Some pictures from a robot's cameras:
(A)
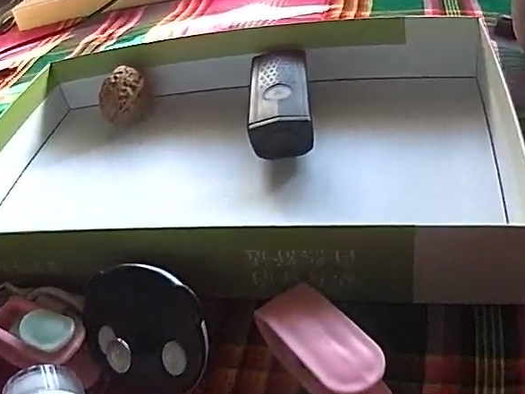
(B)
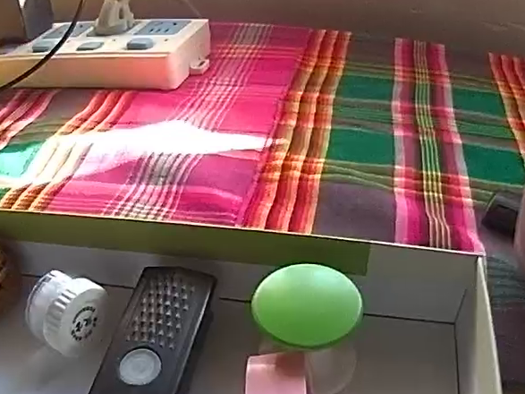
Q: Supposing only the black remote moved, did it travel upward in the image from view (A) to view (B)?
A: no
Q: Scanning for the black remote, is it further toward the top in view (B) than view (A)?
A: no
